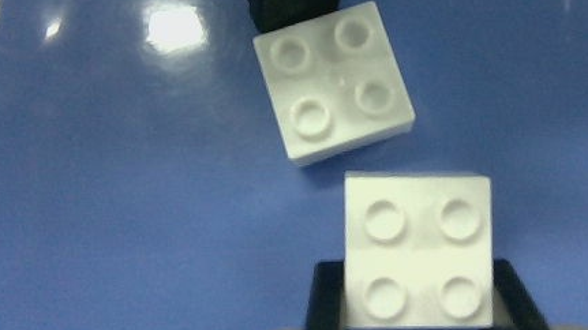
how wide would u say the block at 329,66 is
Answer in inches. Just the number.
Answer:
1.2
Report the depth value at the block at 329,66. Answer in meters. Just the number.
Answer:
0.150
